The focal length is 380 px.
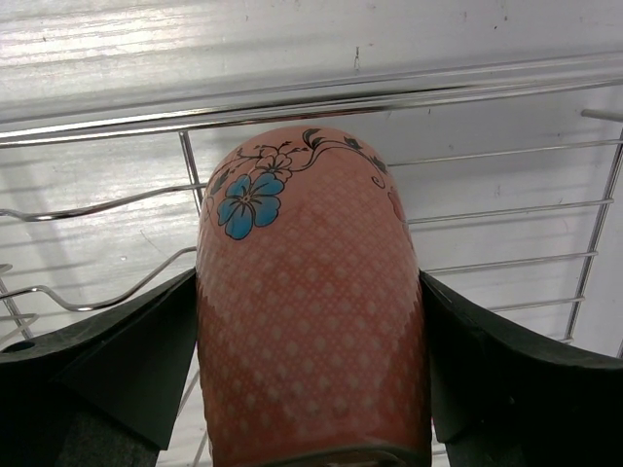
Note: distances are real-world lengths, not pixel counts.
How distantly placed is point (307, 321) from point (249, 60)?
13.1cm

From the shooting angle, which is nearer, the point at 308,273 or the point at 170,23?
the point at 308,273

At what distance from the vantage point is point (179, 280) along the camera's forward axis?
0.13 m

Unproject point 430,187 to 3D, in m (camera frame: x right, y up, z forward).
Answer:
(0.059, 0.023, 0.204)

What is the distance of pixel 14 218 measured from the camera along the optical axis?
197 millimetres

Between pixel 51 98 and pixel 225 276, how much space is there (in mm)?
140

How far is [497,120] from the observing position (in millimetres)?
190

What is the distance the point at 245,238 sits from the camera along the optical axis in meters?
0.10

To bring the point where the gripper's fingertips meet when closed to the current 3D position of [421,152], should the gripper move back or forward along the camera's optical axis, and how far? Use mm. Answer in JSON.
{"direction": "forward", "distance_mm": 46}

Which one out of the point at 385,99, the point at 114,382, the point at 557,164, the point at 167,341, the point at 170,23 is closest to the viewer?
the point at 114,382

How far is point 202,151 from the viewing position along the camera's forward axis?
0.19 meters

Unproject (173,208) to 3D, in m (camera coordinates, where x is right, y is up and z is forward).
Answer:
(-0.076, 0.012, 0.200)

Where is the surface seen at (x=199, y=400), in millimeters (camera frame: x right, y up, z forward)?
(-83, -117, 263)

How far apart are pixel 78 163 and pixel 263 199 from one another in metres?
0.13

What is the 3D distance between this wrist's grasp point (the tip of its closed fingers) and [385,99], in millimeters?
95

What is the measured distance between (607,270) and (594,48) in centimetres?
13.6

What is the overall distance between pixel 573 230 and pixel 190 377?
25.6 cm

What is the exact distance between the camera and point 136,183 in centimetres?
19.3

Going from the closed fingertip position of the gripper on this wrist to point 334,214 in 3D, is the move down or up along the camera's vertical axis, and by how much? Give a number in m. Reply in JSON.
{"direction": "up", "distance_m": 0.023}

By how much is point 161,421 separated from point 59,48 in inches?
6.27

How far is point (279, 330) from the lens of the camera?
3.44 inches

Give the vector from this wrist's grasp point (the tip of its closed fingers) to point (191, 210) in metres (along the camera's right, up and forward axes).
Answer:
(-0.062, 0.029, 0.052)

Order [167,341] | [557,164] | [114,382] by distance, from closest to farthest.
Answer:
[114,382] → [167,341] → [557,164]

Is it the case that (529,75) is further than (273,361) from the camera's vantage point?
Yes

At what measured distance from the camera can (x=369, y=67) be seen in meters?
0.17

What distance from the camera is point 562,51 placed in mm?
177

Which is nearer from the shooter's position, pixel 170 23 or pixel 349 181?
pixel 349 181
